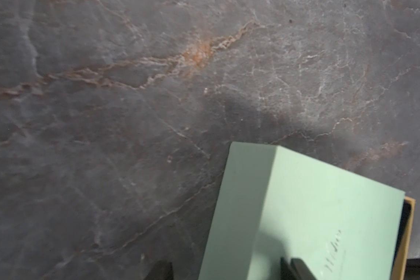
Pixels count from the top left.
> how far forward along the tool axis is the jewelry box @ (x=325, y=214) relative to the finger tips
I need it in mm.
18 mm.
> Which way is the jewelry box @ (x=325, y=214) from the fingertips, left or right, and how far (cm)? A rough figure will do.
Right 4 cm.
